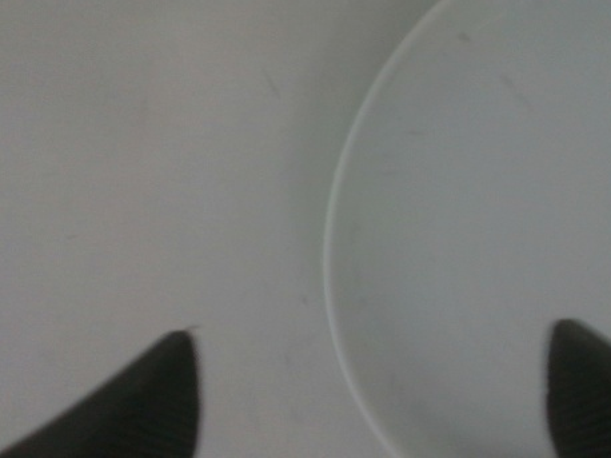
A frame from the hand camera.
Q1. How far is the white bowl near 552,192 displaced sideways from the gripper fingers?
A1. 2.3 inches to the right to line up with the white bowl near 552,192.

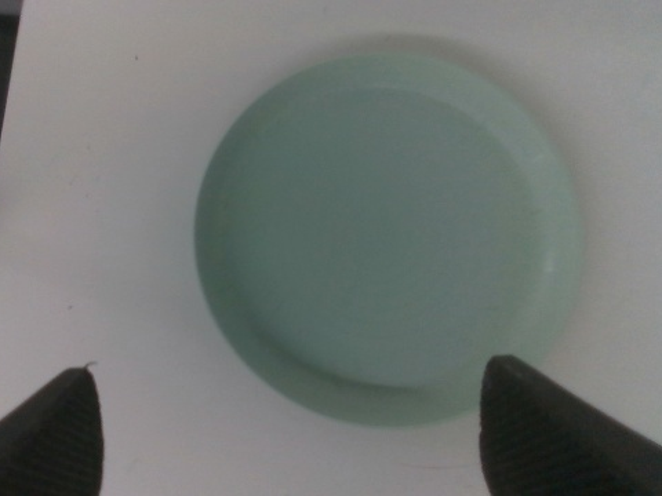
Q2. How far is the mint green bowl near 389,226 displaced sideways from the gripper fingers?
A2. 2.2 inches to the right to line up with the mint green bowl near 389,226.

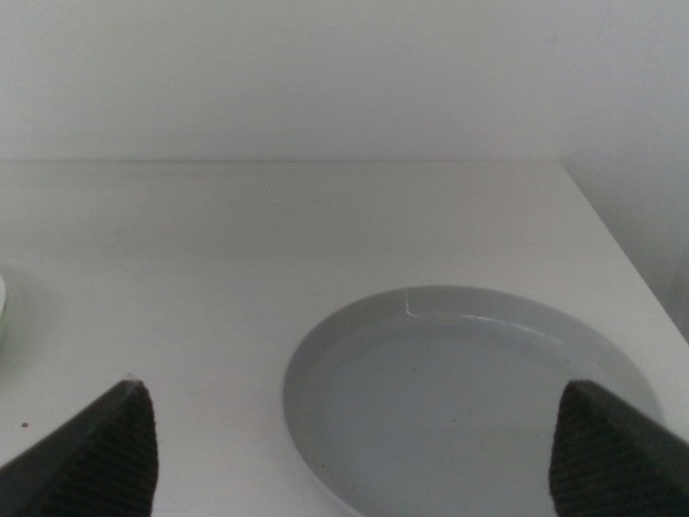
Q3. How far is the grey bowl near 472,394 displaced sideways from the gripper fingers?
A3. 3.0 inches to the right to line up with the grey bowl near 472,394.

